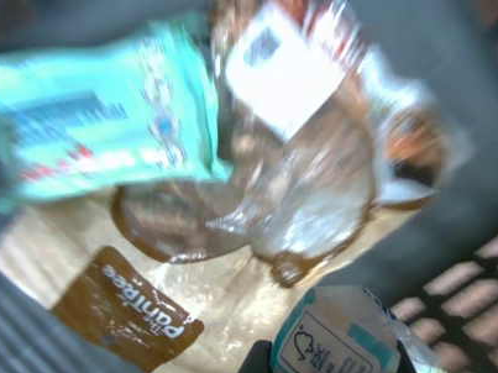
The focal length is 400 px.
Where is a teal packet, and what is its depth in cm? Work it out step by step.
Position in the image: (103, 110)
Edges: (76, 48), (99, 188)
Size in the image = √((99 - 76)² + (188 - 48)²) = 142 px
Actual size ≈ 6.4 cm
Distance from the camera = focal length × actual size / size in the image = 400 × 6.4 / 142 = 18.0 cm
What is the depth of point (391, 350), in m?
0.072
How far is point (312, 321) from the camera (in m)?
0.077
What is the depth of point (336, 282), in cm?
24.4
